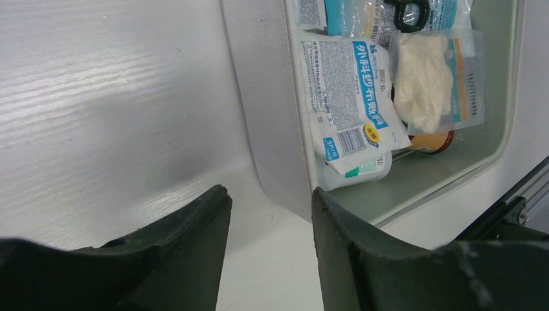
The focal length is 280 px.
**Question:** How far off is the spot at (529,50) from whoever took this picture (centimetres)?
**Answer:** 44.9 centimetres

**Question:** What's nearer the camera in this picture, the spot at (420,216) or the spot at (304,168)?
**Answer:** the spot at (304,168)

**Question:** Given the spot at (68,72) and the spot at (409,34), return the one closer to the camera.
**Answer:** the spot at (68,72)

